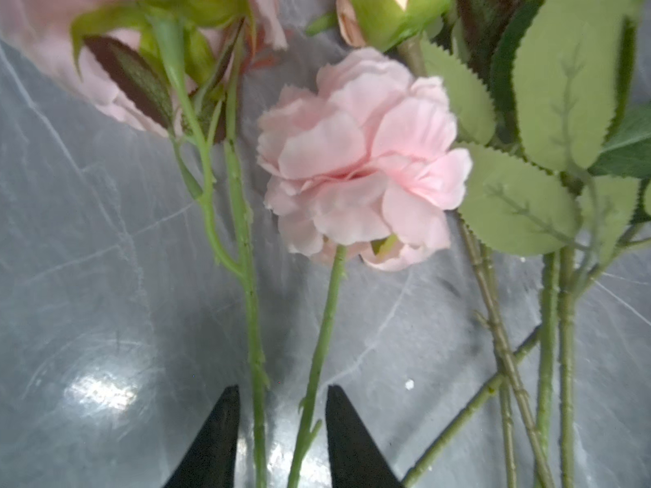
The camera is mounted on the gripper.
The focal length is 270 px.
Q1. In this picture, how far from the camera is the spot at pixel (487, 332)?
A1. 15.7 cm

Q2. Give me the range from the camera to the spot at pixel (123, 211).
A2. 9.1 cm

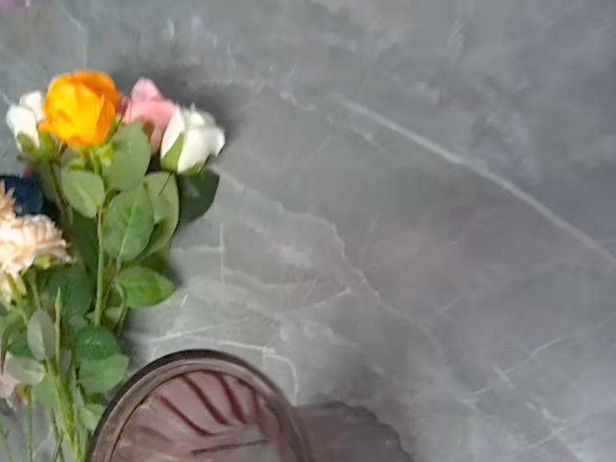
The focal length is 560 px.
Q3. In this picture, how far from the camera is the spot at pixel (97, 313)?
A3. 43.8 cm

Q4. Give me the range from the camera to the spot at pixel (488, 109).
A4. 44.5 cm

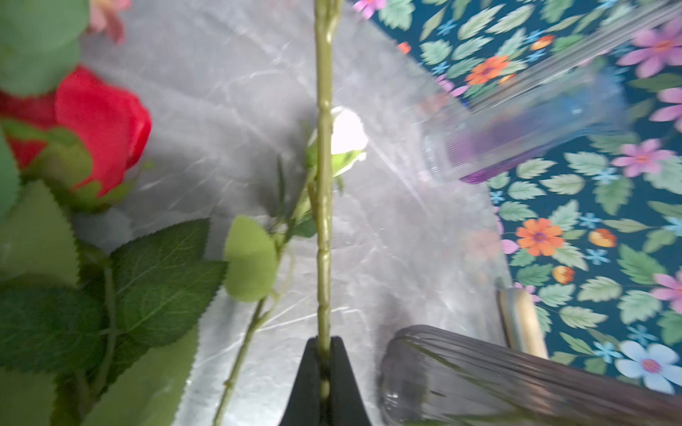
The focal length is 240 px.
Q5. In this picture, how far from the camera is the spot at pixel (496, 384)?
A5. 17.7 cm

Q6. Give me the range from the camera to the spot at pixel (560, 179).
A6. 56.8 cm

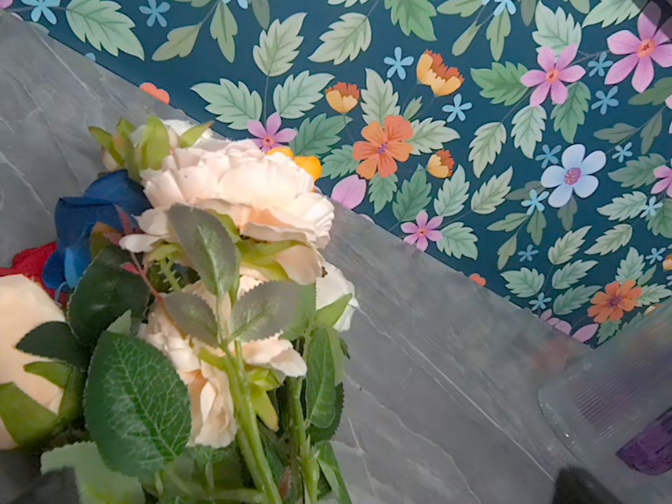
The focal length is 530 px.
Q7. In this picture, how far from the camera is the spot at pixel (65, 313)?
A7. 21.8 cm

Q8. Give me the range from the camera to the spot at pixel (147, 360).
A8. 19.6 cm

